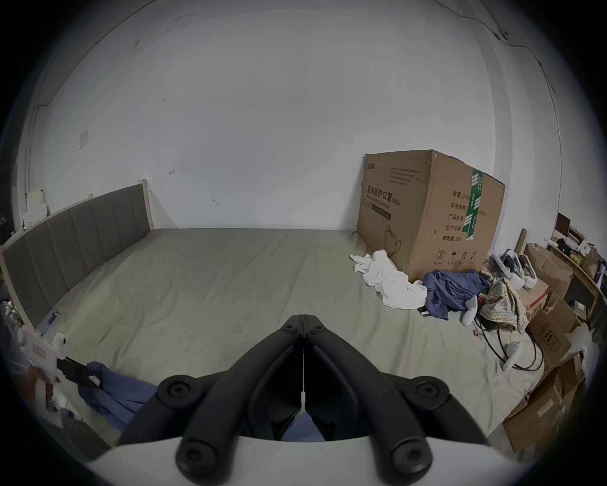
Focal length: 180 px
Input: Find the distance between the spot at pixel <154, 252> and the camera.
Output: Looks like 74 centimetres.
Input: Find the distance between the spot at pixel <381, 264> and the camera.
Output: Looks like 66 centimetres.
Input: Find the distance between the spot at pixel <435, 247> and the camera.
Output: Looks like 54 centimetres.
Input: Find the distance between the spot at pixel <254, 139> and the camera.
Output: Looks like 91 centimetres.
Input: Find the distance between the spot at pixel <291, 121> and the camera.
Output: Looks like 88 centimetres.
